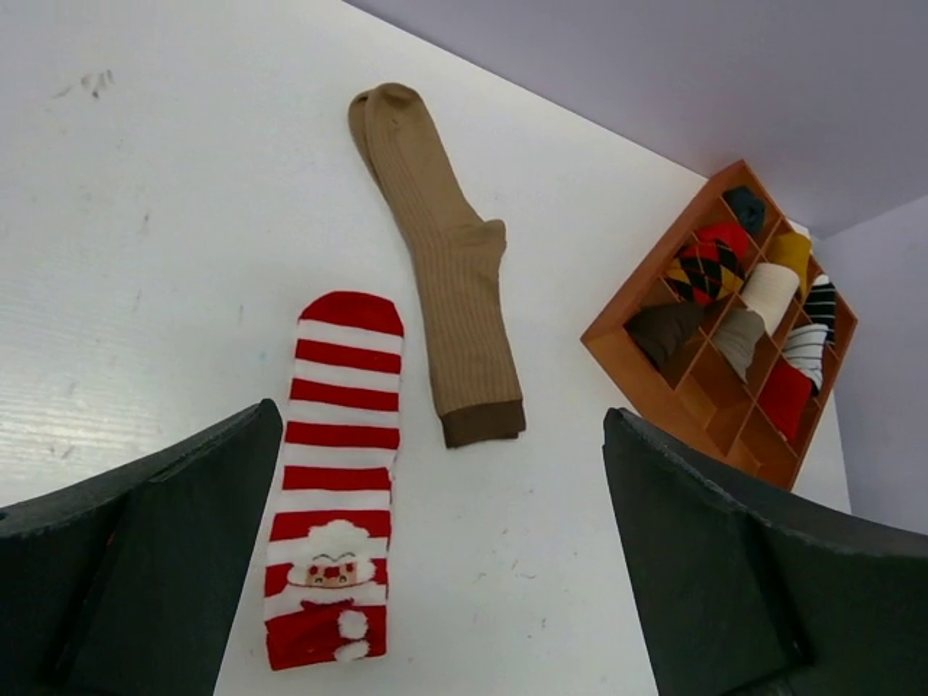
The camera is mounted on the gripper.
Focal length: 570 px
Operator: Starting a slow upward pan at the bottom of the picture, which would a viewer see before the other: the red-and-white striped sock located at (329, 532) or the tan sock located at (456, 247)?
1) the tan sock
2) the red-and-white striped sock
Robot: 2
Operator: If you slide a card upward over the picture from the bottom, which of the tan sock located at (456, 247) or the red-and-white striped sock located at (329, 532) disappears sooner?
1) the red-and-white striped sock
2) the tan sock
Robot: 1
